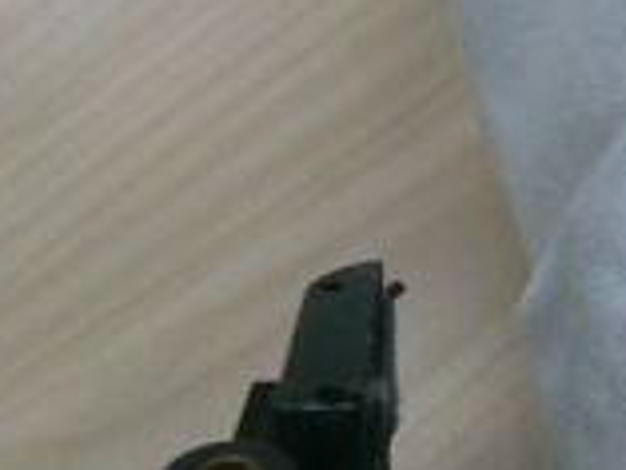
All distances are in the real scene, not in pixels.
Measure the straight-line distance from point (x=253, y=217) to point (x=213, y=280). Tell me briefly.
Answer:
~1.5 centimetres
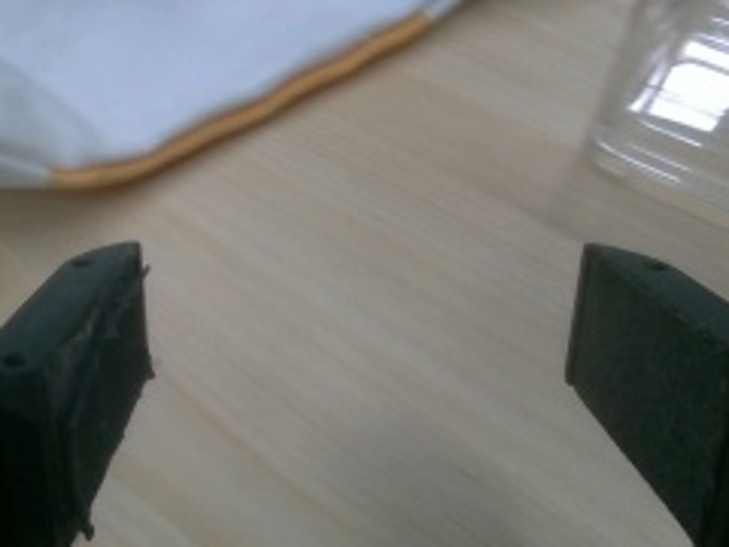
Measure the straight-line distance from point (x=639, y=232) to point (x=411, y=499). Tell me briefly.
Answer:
~8.8 centimetres
